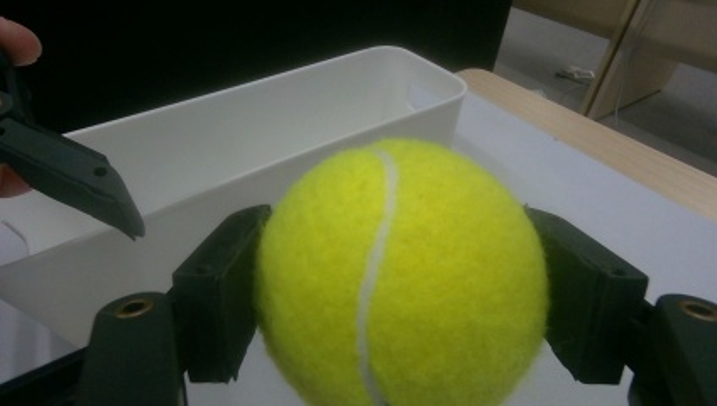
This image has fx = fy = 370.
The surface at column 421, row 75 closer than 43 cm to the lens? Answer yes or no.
yes

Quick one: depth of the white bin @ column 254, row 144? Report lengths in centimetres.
around 27.0 cm

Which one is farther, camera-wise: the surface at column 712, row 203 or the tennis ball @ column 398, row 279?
the surface at column 712, row 203

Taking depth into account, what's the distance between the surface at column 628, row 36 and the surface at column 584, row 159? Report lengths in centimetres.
around 139.0 cm

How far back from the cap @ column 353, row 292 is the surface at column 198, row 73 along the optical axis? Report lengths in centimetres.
I'd need a view that shows the cap, and this one doesn't.

